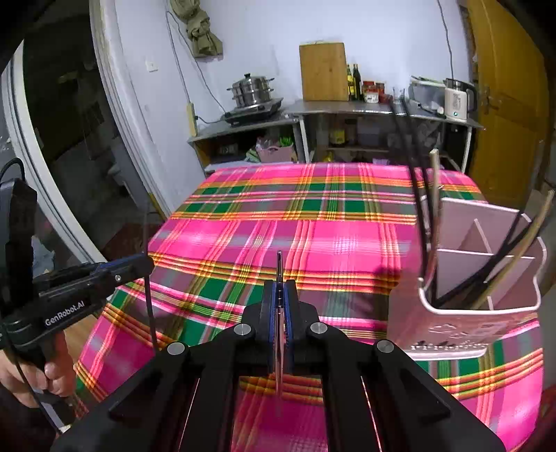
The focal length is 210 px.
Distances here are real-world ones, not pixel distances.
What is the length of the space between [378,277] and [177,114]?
1.393 meters

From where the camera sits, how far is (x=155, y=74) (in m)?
0.852

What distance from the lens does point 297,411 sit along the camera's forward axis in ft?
0.528

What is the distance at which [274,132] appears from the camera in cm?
117.3

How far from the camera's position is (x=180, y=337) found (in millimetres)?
249

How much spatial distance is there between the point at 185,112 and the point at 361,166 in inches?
47.86

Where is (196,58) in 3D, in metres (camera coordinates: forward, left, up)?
(1.117, 0.606, 1.316)

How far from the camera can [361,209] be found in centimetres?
36.5

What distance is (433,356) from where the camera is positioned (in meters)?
0.157

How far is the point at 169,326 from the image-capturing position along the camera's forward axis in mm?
264

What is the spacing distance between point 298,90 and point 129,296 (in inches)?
61.82

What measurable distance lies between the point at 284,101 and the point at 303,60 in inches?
14.09

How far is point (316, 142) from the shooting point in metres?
1.366

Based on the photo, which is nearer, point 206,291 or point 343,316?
point 343,316

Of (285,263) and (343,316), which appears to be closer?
(343,316)

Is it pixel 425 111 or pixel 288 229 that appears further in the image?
pixel 425 111

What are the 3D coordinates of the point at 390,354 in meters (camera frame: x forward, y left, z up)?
(0.061, -0.041, -0.044)

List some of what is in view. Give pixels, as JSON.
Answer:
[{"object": "black chopstick", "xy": [150, 306]}, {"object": "holder", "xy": [452, 320]}, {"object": "kettle", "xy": [457, 99]}, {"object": "thin shiny metal utensil", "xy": [279, 264]}]
